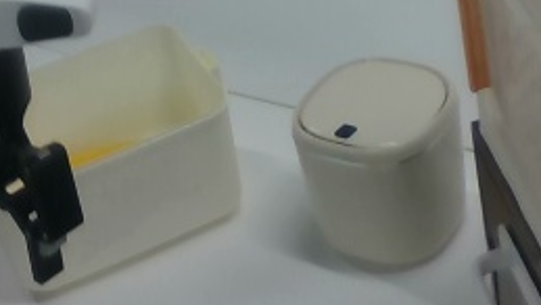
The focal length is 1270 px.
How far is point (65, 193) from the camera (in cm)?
78.5
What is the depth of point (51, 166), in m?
0.77
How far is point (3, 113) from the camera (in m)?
0.78
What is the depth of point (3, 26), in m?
0.74
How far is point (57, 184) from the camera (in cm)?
78.1
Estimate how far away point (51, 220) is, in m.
0.78
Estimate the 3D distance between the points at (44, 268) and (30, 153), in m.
0.09
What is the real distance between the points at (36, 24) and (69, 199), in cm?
11.8
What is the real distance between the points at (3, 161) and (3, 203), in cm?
2.9
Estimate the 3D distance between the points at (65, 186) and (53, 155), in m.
0.02
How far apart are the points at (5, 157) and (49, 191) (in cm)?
3.6
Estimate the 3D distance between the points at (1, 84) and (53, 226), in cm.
9.4
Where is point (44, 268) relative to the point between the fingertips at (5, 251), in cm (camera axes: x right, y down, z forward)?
3.2, 0.5, -4.3
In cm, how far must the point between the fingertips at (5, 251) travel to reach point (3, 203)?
7.5
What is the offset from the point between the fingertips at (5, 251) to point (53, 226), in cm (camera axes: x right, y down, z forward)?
4.1, -2.7, -8.0
